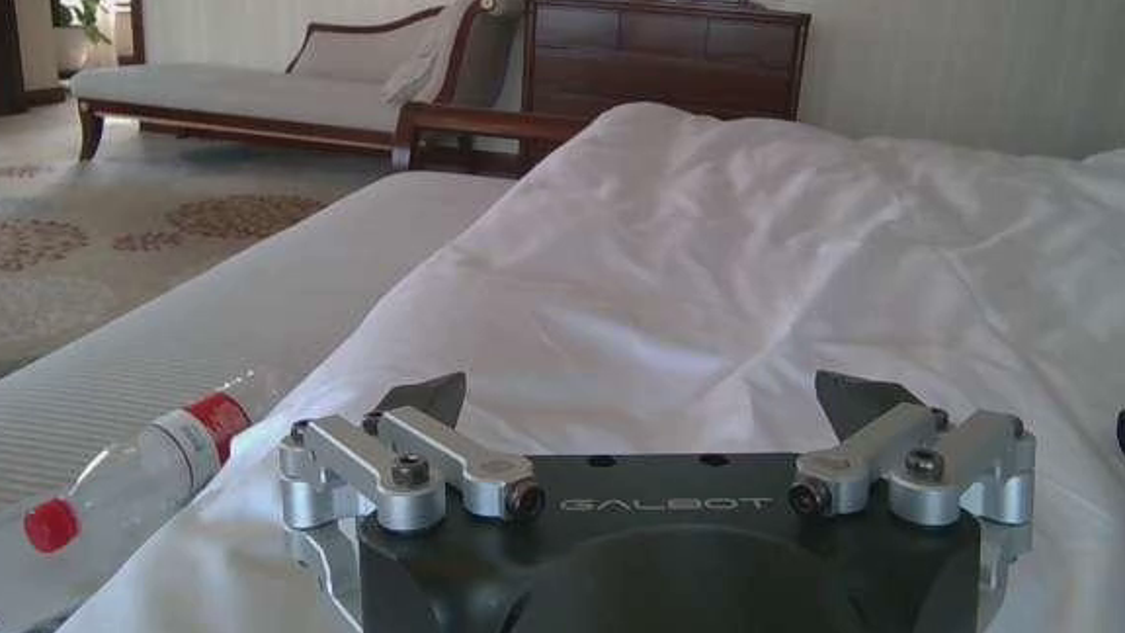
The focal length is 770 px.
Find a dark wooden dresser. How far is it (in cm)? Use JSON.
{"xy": [721, 59], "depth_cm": 312.1}
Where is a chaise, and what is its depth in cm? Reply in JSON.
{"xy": [352, 75], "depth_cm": 366.1}
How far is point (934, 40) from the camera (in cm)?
344.8
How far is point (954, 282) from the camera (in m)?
0.699
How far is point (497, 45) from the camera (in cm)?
323.4
